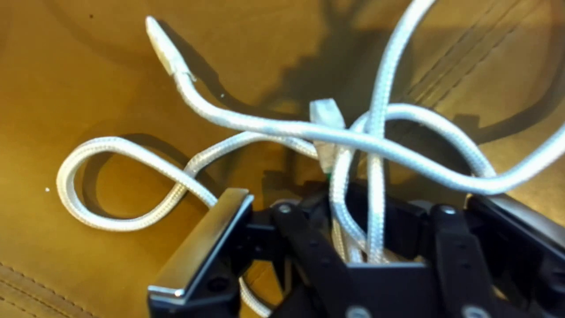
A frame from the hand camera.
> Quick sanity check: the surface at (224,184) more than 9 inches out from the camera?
no
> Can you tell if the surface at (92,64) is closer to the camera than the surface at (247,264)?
no
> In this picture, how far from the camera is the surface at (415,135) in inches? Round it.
6 inches
